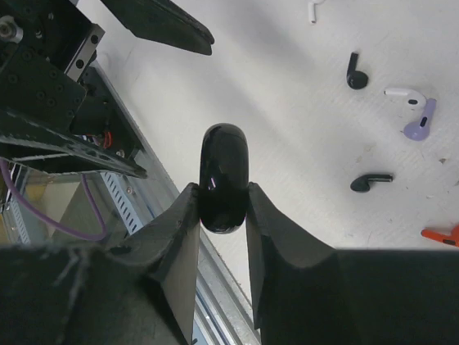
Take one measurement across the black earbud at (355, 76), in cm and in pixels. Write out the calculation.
Physical size ≈ 2.6 cm
Edge pixels: (349, 62), (361, 88)
Size in pixels = √((361 − 349)² + (88 − 62)²) = 29 px
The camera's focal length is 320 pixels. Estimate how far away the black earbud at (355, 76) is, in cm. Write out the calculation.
Distance from the camera = focal length × physical size ÷ size in pixels = 320 × 2.6 ÷ 29 = 28.7 cm
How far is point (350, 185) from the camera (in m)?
0.267
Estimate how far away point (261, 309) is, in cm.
8.6
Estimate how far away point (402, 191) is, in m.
0.251
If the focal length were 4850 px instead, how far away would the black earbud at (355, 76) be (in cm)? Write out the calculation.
Distance from the camera = focal length × physical size ÷ size in pixels = 4850 × 2.6 ÷ 29 = 434.8 cm
